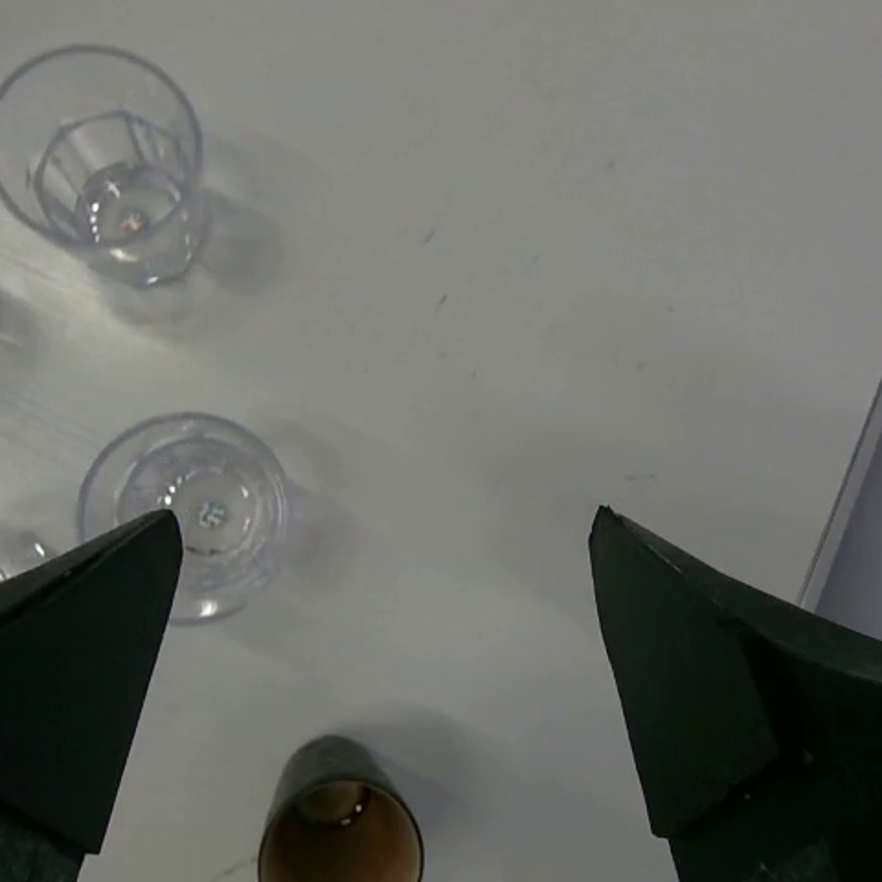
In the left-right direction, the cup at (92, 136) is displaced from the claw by 16 centimetres left.
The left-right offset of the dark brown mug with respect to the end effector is 3 centimetres left.
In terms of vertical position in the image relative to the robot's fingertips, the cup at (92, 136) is further up.
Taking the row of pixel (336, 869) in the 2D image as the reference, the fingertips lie above it.
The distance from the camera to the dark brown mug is 36 centimetres.
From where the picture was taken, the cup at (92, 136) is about 37 centimetres away.
